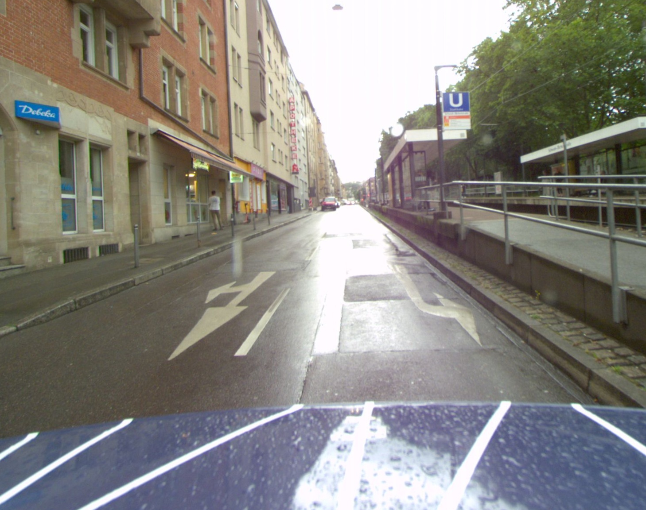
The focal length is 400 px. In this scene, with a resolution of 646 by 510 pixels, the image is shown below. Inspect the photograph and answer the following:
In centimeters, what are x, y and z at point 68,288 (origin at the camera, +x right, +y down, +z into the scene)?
(-443, 52, 792)

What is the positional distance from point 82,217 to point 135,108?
4254 mm

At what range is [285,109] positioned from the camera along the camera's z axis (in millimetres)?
41267

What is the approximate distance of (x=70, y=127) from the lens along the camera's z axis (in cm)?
1025

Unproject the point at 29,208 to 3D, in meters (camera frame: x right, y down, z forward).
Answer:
(-5.98, -1.05, 9.12)

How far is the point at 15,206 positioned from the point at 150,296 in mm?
3582

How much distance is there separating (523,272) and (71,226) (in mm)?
10595

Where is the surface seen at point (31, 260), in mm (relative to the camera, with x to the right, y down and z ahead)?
(-5859, 19, 9139)

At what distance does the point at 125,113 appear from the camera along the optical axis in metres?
12.5

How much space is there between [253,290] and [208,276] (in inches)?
83.1

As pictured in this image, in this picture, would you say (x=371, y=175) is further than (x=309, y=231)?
Yes

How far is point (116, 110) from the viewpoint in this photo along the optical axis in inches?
475

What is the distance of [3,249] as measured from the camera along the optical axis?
349 inches

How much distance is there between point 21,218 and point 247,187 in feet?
59.1

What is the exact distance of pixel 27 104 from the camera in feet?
29.3

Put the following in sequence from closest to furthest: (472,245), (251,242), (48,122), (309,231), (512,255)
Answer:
(512,255), (472,245), (48,122), (251,242), (309,231)

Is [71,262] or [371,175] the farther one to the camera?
[371,175]

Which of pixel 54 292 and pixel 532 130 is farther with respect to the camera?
pixel 532 130

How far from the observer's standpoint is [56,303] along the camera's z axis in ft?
22.8

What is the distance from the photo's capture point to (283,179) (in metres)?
38.3

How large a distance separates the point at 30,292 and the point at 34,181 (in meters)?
2.89

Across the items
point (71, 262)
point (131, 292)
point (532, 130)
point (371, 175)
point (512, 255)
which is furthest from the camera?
point (371, 175)

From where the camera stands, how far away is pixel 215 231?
19.5 m
